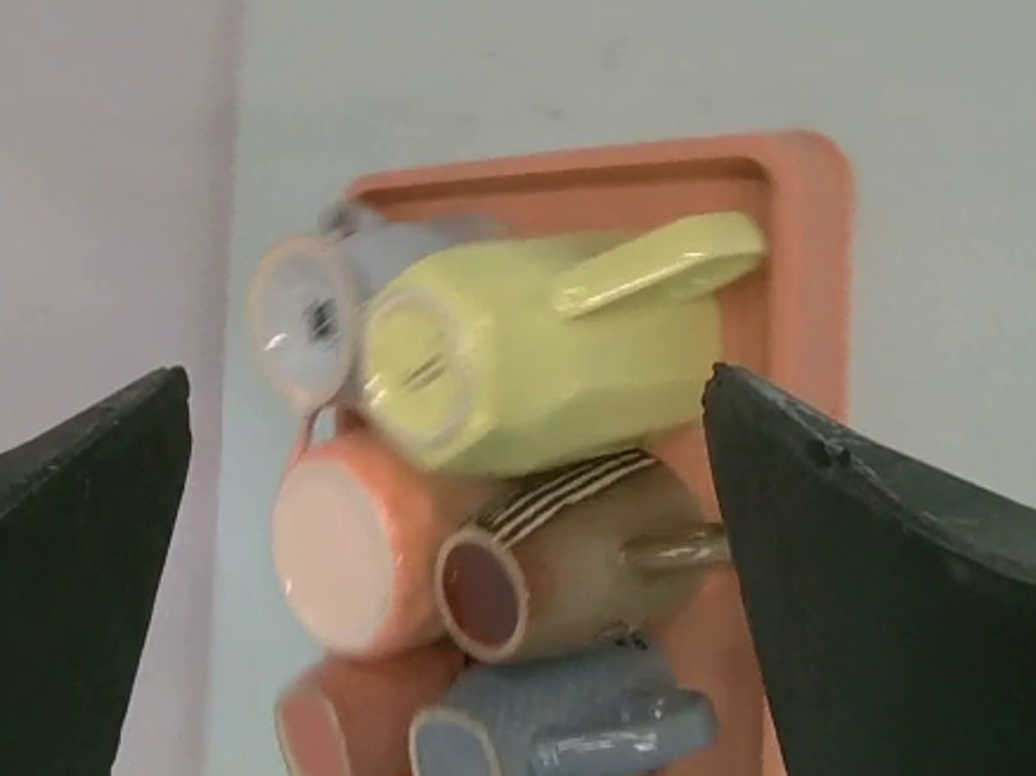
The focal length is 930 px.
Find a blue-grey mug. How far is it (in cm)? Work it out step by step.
Position in the image: (557, 741)
Opposite edges: (413, 767), (716, 717)
Apparent span = √((716 − 413)² + (767 − 717)²) = 307 px
True span ≈ 10.3 cm
Distance = focal length × true span ÷ apparent span = 930 × 10.3 ÷ 307 = 31.2 cm
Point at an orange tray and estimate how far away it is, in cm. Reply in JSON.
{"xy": [805, 209], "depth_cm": 29.3}
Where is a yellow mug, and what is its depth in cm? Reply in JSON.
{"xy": [535, 353], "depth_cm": 27.1}
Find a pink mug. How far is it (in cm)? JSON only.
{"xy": [355, 540], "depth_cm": 33.6}
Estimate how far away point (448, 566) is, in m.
0.305
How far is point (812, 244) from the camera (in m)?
0.296
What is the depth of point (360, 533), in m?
0.335
